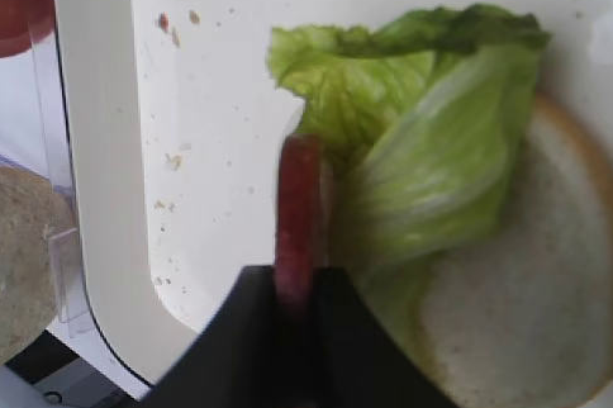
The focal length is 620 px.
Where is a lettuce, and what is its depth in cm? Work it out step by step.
Location: (417, 109)
Edge pixels: (404, 15), (434, 251)
Size in pixels = sqrt((434 - 404)^2 + (251 - 15)^2) = 238 px
Physical size: about 4.4 cm
Depth = focal length * physical size / size in pixels = 620 * 4.4 / 238 = 11.5 cm
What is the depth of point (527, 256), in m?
0.13
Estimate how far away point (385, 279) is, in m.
0.13
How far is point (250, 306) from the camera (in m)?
0.10
